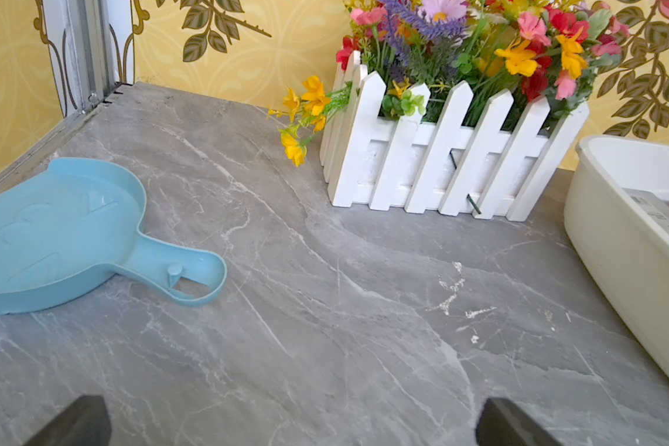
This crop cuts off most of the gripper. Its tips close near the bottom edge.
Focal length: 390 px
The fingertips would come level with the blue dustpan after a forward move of 15.4 cm.
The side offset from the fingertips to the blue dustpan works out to 18.0 cm left.
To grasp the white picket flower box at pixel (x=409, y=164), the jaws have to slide right.
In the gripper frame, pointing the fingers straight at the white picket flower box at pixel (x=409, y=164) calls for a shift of 11.0 cm right and 4.6 cm down.
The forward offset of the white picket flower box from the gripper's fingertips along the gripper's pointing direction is 26.1 cm.
